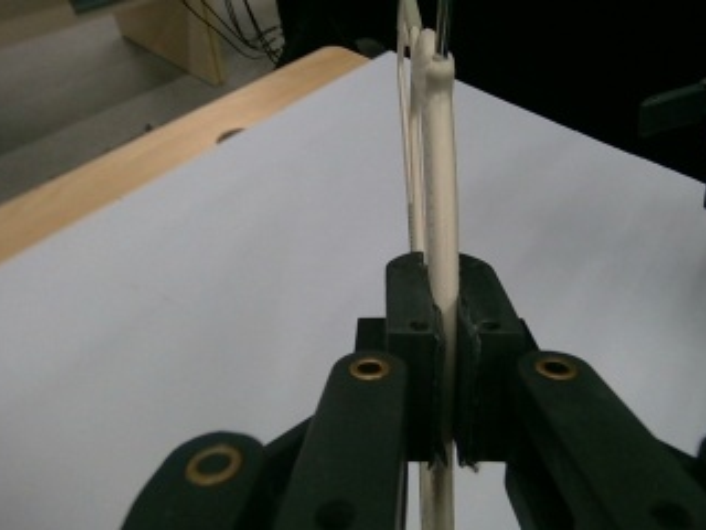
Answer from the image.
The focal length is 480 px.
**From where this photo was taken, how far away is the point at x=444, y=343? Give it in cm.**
8.7 centimeters

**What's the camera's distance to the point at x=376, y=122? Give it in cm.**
53.0 centimeters

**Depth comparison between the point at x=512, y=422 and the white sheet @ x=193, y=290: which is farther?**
the white sheet @ x=193, y=290

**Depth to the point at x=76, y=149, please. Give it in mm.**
1491 millimeters

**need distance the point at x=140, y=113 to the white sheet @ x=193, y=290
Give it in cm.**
145.8 centimeters

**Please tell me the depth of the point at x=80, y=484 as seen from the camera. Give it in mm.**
287 millimeters

